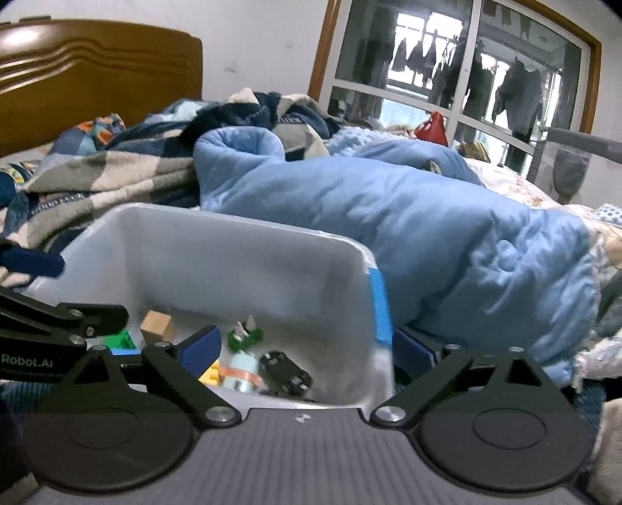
Question: Judging from the image, how far is the wooden headboard at pixel (89, 74) from the wooden cube at pixel (156, 325)?
[A] 127.0 centimeters
[B] 64.3 centimeters
Answer: [A] 127.0 centimeters

Question: The mint-and-orange toy at pixel (242, 374) — depth?
[A] 56.3 centimeters
[B] 27.1 centimeters
[C] 13.0 centimeters
Answer: [B] 27.1 centimeters

Question: Estimate depth: the spot at pixel (222, 48).
[A] 41.6 centimeters
[B] 156.3 centimeters
[C] 80.7 centimeters
Answer: [B] 156.3 centimeters

Question: Compute the depth of the wooden headboard at pixel (89, 74) in camera coordinates.
[A] 78.3 centimeters
[B] 196.0 centimeters
[C] 123.9 centimeters
[D] 310.0 centimeters
Answer: [A] 78.3 centimeters

Question: depth of the wooden cube at pixel (156, 325)
[A] 27.9 centimeters
[B] 60.9 centimeters
Answer: [A] 27.9 centimeters

Question: The black car at pixel (286, 374) is it farther from camera than the spot at pixel (63, 244)?
[A] No
[B] Yes
Answer: [A] No

Question: The spot at pixel (424, 28) — depth?
[A] 290.8 centimeters
[B] 177.6 centimeters
Answer: [B] 177.6 centimeters

